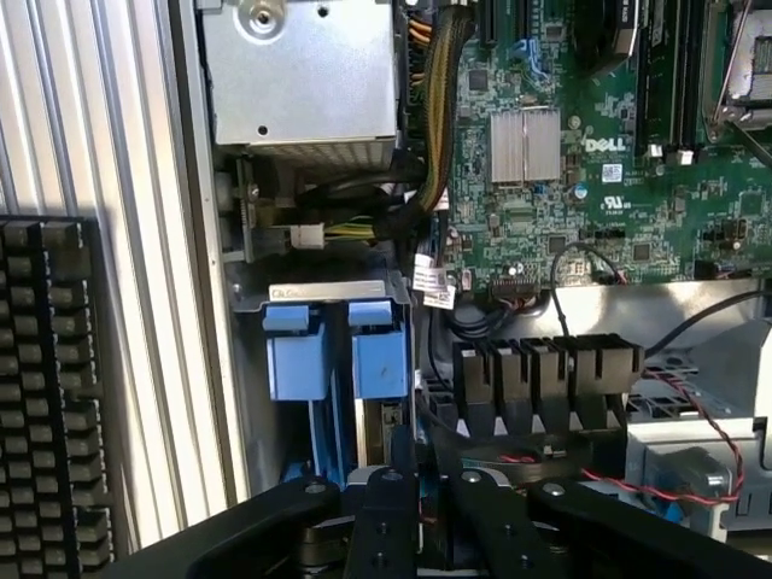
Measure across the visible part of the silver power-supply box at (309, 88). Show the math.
True span ~ 6.3 cm
Edges: (211, 88), (396, 88)
Span in the image = 396 - 211 = 185 px
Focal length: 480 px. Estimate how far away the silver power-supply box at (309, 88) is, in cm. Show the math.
Depth = focal length * true span / span in the image = 480 * 6.3 / 185 = 16.3 cm
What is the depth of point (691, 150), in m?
0.294
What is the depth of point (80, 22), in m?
0.311
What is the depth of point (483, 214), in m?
0.316
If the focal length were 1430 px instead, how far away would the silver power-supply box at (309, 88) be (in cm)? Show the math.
Depth = focal length * true span / span in the image = 1430 * 6.3 / 185 = 48.7 cm
